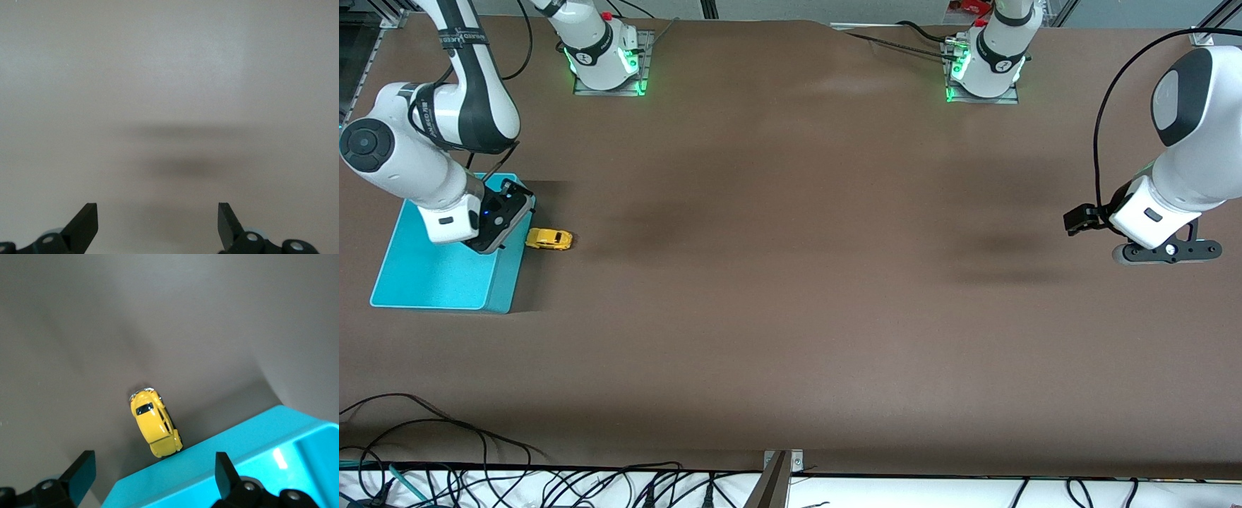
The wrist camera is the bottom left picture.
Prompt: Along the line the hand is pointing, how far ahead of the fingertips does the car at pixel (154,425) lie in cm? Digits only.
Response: 11.9

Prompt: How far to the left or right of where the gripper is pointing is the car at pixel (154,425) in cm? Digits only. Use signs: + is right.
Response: -1.1

